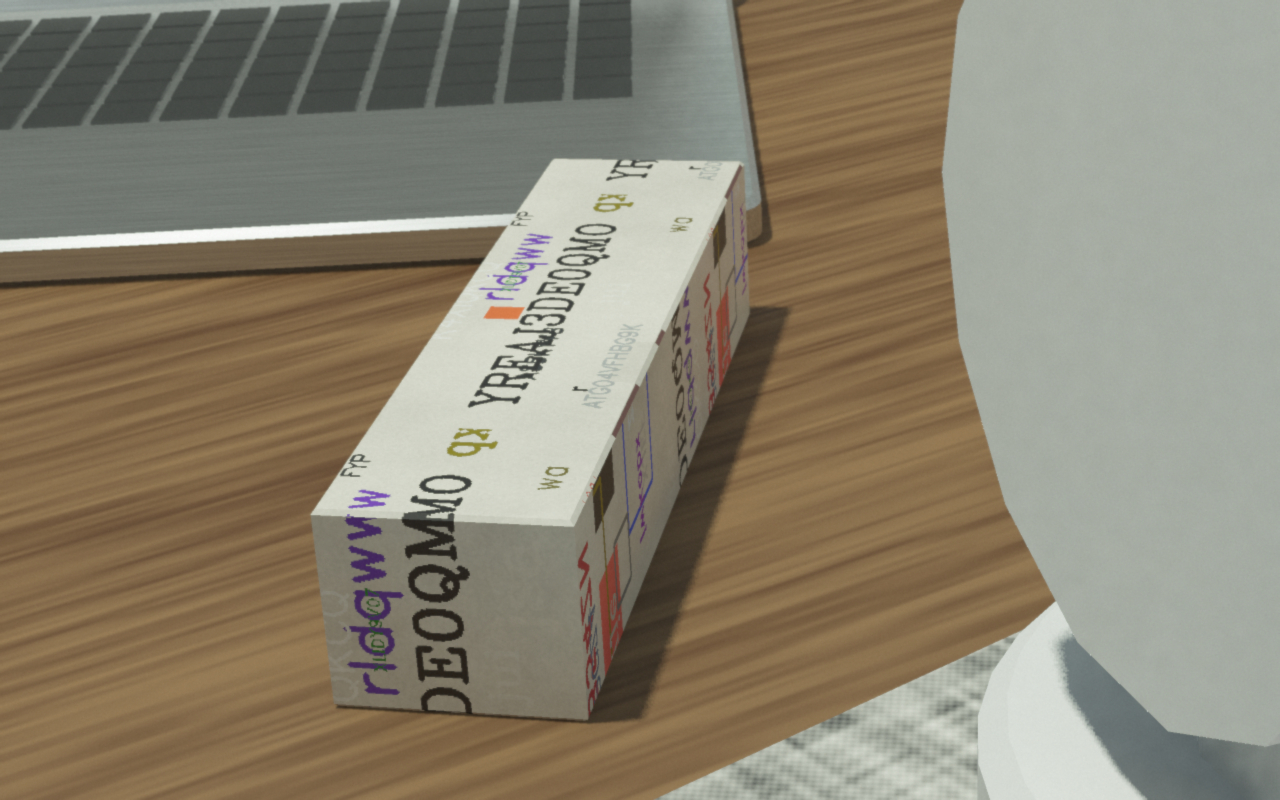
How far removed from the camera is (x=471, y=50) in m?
0.712

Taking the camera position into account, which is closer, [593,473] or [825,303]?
[593,473]

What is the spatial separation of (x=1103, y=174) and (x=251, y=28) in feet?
1.662

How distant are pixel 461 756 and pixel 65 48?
0.410 meters

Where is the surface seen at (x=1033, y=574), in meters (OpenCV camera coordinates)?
(0.071, 0.031, 0.436)

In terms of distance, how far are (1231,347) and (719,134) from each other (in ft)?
1.257

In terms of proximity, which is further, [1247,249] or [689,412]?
[689,412]

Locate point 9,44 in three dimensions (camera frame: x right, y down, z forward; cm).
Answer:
(-19.3, -10.9, 74.4)

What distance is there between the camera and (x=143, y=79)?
2.305ft

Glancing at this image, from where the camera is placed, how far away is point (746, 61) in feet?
2.400

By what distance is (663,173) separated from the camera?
20.90 inches

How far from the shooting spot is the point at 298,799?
38.3 cm

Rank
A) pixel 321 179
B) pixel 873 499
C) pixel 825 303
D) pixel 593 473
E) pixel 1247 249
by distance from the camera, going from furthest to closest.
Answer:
pixel 321 179 > pixel 825 303 > pixel 873 499 > pixel 593 473 > pixel 1247 249

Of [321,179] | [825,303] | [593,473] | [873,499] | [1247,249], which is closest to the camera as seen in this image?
[1247,249]

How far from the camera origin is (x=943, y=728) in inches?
15.39

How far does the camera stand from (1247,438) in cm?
25.7

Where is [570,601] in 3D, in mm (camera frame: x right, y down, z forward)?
(-11, 32, 389)

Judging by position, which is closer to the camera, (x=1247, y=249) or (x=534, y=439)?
(x=1247, y=249)

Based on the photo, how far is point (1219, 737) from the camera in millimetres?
275

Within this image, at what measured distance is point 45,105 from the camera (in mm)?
686

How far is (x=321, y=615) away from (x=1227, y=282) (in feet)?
0.729

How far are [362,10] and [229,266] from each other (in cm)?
19.2

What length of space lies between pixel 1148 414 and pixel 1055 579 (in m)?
0.039
